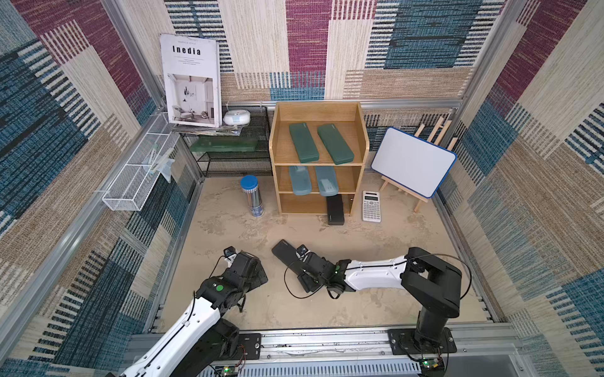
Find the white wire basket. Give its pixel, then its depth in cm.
(130, 187), 72.2 cm
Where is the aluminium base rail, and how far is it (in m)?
(237, 349), 0.735 m
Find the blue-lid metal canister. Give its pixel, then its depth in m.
(249, 183), 0.935 m
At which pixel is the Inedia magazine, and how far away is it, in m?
(192, 63), 0.773 m
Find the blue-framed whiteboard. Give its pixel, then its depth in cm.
(422, 166), 93.4 cm
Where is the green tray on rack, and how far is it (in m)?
(203, 144), 1.008 m
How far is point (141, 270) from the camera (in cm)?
82.4
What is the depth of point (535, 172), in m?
0.680
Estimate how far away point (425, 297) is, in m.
0.468
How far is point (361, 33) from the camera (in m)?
0.780
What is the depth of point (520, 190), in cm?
73.4
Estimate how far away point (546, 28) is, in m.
0.644
